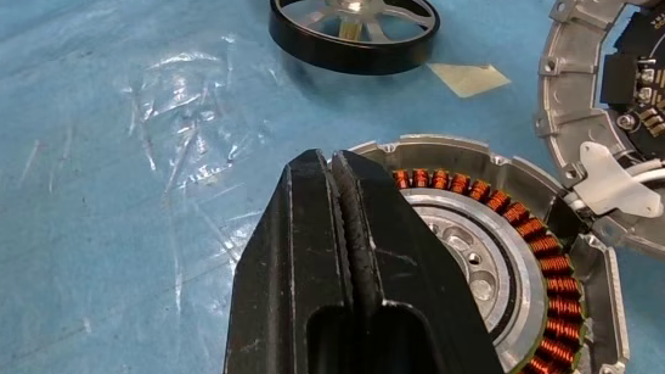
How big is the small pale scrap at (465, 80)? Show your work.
True size ≈ 2.9 cm
Opposite edges: (442, 80), (509, 82)
Apparent size = √((509 − 442)² + (82 − 80)²) = 67 px
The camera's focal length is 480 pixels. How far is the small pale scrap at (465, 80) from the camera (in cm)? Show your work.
Depth = focal length × true size ÷ apparent size = 480 × 2.9 ÷ 67 = 20.8 cm
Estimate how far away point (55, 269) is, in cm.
19.5
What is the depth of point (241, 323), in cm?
6.0
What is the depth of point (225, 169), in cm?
21.5
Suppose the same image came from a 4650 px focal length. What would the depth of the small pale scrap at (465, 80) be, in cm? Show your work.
Depth = focal length × true size ÷ apparent size = 4650 × 2.9 ÷ 67 = 201.3 cm
